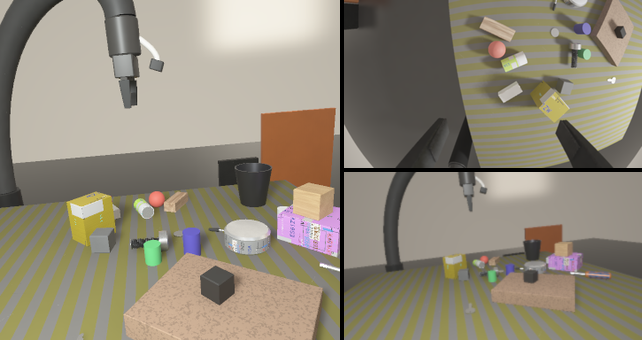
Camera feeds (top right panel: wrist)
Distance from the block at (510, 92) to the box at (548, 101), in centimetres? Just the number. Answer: 11
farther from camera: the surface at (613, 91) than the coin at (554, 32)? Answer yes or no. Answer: Yes
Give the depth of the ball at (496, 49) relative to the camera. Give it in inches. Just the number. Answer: 11
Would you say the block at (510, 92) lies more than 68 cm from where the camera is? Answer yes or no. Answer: No
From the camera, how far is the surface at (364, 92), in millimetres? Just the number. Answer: 1183
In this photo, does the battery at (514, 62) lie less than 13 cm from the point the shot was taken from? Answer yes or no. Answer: No
